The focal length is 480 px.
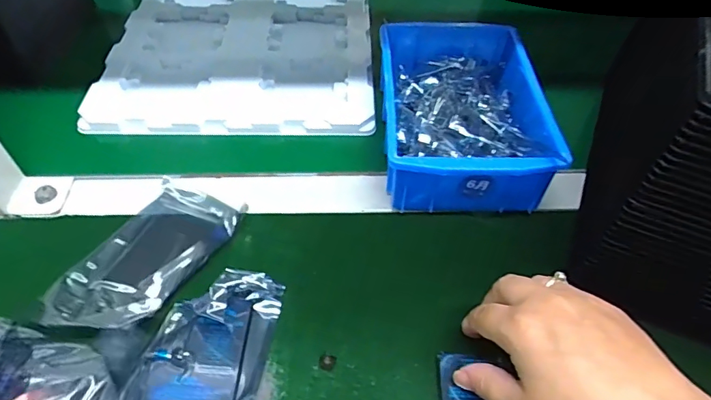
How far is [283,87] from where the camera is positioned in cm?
49.8

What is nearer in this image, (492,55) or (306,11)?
(492,55)

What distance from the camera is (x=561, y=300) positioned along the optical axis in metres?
0.25

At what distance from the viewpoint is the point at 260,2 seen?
23.73 inches

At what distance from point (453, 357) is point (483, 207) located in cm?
13.1

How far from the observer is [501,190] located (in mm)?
378

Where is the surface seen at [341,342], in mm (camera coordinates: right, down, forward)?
(-9, 96, 325)

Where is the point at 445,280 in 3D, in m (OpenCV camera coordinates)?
(0.067, 0.061, 0.361)

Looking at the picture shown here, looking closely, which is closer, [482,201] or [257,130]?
[482,201]

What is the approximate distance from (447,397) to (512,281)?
8.2 centimetres

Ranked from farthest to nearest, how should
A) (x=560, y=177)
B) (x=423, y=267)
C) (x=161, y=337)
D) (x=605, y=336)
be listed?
(x=560, y=177) → (x=423, y=267) → (x=161, y=337) → (x=605, y=336)

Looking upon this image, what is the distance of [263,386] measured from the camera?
0.30 meters

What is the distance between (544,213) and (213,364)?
281 mm

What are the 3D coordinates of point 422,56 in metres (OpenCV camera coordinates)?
(0.066, -0.141, 0.476)

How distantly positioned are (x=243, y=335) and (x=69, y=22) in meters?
0.46

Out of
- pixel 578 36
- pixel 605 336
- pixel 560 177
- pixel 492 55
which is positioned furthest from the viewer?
pixel 578 36

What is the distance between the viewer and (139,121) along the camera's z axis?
18.00 inches

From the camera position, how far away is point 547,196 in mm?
424

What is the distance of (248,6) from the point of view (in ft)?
1.95

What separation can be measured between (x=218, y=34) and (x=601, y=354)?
50.3 centimetres

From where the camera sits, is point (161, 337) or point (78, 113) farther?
point (78, 113)

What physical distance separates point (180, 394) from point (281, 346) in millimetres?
67

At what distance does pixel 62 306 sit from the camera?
1.063 ft
